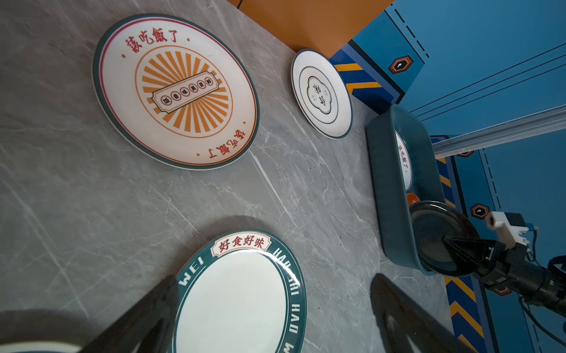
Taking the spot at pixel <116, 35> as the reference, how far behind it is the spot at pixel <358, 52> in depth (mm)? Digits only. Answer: 212
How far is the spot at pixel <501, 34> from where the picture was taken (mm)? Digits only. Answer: 369
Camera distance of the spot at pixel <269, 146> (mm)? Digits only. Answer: 311
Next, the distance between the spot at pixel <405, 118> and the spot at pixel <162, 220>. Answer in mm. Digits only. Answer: 589
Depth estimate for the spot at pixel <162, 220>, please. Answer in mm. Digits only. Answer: 206
